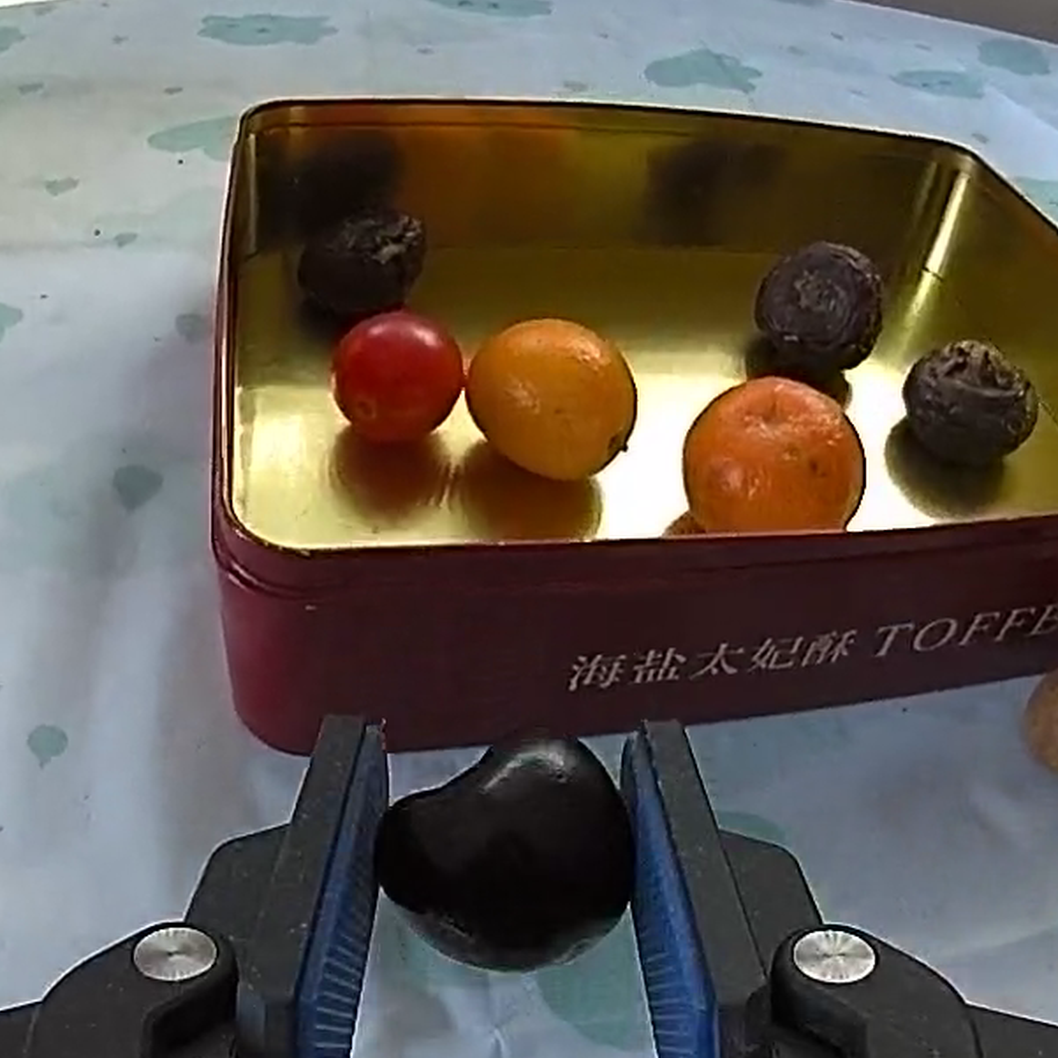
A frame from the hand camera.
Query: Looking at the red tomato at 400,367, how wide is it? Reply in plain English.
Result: Around 30 millimetres across.
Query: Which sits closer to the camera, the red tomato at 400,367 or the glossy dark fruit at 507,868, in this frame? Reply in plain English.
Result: The glossy dark fruit is closest.
